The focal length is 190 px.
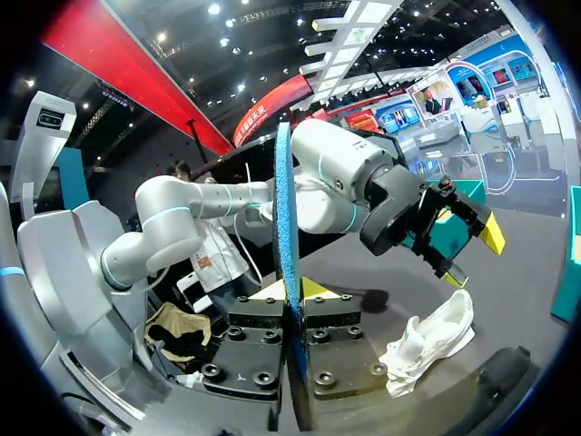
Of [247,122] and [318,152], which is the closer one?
[318,152]

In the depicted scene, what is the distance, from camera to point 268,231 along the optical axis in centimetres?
271.7

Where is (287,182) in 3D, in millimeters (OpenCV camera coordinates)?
(-4, -14, 98)

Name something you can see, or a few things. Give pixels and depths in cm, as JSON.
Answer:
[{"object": "insole", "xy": [286, 263], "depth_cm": 9.2}]

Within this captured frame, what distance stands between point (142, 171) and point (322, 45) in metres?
7.224

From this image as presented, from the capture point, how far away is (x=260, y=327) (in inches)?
2.96

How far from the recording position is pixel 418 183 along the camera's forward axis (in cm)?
19.5

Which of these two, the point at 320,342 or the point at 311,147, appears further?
the point at 311,147

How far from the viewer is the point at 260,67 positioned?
188.44 inches

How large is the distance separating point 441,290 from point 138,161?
7363 mm

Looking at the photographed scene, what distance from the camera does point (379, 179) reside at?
8.61 inches

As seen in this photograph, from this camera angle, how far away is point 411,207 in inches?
7.16

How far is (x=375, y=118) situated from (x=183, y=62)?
6.580 m

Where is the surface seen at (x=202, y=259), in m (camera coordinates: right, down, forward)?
(-0.665, 0.361, 1.251)

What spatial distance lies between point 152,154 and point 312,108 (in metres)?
5.862

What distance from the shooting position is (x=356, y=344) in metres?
0.060

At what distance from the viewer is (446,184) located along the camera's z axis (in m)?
0.153

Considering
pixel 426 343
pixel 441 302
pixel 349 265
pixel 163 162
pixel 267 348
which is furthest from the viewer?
pixel 163 162
